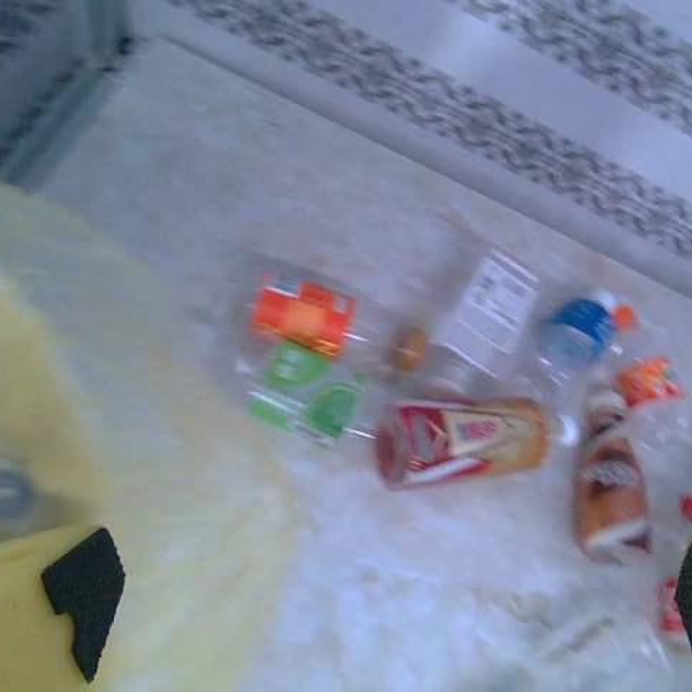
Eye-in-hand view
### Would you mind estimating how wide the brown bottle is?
About 2.2 inches.

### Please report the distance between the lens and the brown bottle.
About 18.5 inches.

